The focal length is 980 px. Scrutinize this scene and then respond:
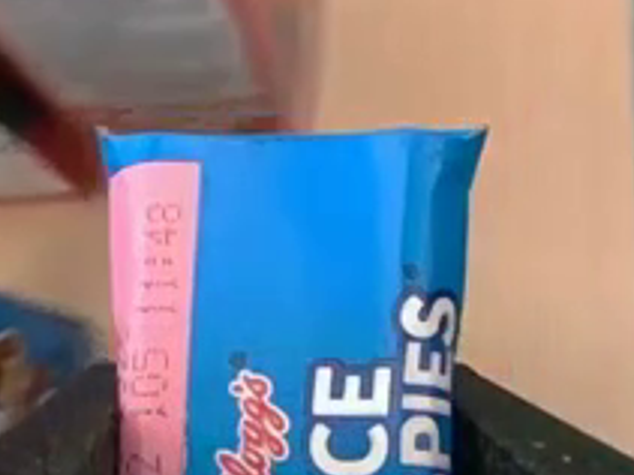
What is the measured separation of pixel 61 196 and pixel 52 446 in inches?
6.27

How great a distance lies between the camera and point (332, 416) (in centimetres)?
8.8

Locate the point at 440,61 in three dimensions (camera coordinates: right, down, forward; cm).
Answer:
(2.8, -4.1, 23.4)

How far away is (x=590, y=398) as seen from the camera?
0.700 feet

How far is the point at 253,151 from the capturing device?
96 mm

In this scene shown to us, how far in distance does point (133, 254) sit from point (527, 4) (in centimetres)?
16.5

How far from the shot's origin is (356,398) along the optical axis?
0.289ft

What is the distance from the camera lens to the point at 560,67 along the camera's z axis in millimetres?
230

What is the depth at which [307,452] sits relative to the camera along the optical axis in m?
0.087

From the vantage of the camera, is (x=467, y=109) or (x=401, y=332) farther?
(x=467, y=109)

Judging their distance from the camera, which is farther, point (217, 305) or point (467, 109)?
point (467, 109)

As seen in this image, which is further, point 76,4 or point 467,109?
point 467,109

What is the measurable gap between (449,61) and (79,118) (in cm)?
9.3

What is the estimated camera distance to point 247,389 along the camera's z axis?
0.291 feet

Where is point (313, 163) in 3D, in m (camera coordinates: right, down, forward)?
(-0.001, -0.007, 0.096)

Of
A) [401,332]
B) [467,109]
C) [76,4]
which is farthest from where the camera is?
[467,109]

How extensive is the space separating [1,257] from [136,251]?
150mm

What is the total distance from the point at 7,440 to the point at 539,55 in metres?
0.179

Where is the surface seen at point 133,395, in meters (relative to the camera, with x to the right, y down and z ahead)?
(-0.017, 0.015, 0.089)

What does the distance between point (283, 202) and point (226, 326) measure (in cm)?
1.3

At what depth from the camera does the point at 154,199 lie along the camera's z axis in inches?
3.75

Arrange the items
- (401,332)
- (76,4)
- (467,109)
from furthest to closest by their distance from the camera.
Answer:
(467,109)
(76,4)
(401,332)

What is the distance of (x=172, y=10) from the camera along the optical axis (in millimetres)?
138
